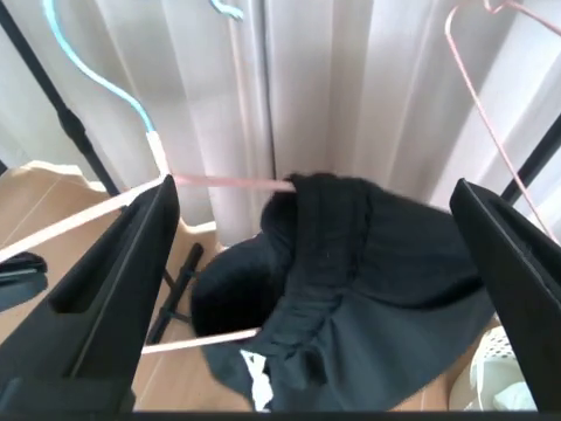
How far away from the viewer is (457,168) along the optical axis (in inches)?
32.74

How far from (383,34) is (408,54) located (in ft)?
0.18

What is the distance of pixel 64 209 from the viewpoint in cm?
149.3

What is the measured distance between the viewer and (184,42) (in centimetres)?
74.3

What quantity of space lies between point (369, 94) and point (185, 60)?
0.39 meters

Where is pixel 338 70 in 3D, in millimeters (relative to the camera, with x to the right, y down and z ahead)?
(109, -263, 704)

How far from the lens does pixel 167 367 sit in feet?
3.88

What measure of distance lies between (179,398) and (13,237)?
0.89 metres

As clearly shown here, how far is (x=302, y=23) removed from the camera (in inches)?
25.40

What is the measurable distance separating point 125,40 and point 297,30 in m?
0.37

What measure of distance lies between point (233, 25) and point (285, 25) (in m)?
0.10

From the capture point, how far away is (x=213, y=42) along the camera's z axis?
72.8 centimetres

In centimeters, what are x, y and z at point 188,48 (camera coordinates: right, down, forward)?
(-18.5, -32.6, 75.4)

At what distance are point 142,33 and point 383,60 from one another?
0.48 metres

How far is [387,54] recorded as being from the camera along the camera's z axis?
64.7 centimetres

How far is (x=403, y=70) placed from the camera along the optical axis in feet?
2.18

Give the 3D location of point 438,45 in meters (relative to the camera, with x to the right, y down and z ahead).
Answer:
(0.261, -0.273, 0.608)

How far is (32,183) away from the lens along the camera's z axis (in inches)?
61.47
